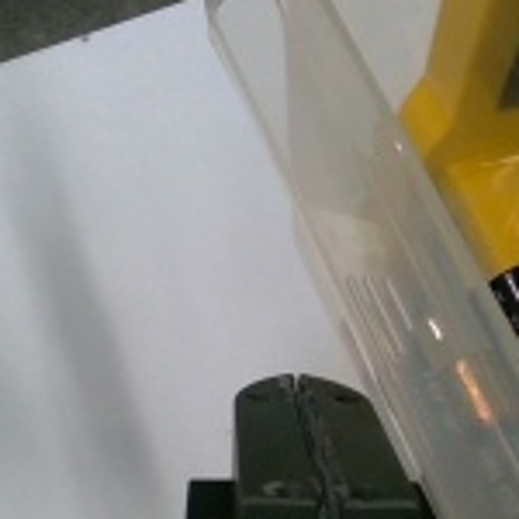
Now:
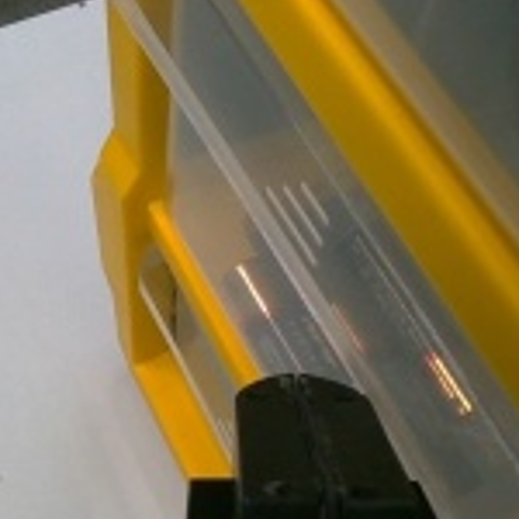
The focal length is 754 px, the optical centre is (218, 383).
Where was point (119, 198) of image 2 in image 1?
[419, 152]
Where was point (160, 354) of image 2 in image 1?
hidden
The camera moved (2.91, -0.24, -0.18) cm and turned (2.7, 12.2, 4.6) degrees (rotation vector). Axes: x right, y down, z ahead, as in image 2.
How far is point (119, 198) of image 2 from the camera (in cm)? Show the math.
In image 1: (419, 152)
Lens distortion: small
Without the rotation = (419, 152) rotated by (-2.7, -12.2, -4.6) degrees = (236, 188)
Parallax in x = 236 - 119 = 117 px
Pixels from centre = 236 - 218 = 18 px
Depth = (focal length * move right - pixels from centre * move ahead) / parallax = (754 * 2.91 - 18 * (-0.18)) / 117 = (2194.14 - (-3.24)) / 117 = 2197.38 / 117 = 18.8 cm
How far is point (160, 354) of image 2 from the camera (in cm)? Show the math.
In image 1: hidden, so can't triangulate
Depth by eye ~ 27.6 cm
